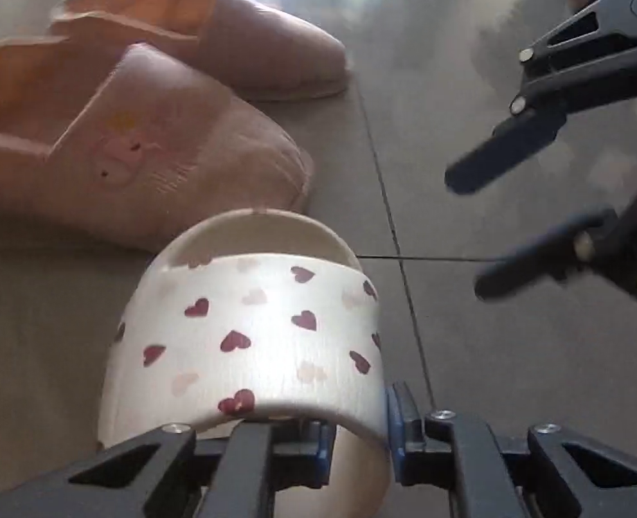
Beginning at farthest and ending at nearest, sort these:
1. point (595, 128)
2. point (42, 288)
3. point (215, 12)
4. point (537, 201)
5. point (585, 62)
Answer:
point (595, 128) > point (537, 201) > point (215, 12) > point (42, 288) > point (585, 62)

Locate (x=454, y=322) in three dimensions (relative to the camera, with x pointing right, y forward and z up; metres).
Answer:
(0.077, 0.264, -0.036)

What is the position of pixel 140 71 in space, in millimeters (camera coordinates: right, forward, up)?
(-94, 224, 97)

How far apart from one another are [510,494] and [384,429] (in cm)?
5.1

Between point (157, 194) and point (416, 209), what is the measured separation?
0.162 meters

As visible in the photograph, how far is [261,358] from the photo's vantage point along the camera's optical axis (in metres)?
0.114

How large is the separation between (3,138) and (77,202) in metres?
0.057

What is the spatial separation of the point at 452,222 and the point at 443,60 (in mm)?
210

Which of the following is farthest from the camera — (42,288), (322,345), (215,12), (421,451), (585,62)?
(215,12)

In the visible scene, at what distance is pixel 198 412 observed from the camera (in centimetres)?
10.5

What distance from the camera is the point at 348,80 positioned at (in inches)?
14.26

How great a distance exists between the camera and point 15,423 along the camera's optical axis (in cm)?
18.4

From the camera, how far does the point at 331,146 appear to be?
1.060ft

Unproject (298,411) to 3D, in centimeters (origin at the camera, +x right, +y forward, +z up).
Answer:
(-0.5, 10.5, -3.4)

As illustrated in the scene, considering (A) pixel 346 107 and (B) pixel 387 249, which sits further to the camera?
(A) pixel 346 107

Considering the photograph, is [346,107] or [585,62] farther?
[346,107]

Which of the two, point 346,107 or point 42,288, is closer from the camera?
point 42,288

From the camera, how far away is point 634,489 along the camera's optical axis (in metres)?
0.059

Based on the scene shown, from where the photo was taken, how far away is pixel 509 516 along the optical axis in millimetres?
60

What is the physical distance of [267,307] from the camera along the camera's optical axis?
0.128m

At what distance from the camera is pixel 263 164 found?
0.256 m

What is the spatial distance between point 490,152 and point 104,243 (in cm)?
20.1

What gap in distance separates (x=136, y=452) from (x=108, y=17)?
10.31 inches
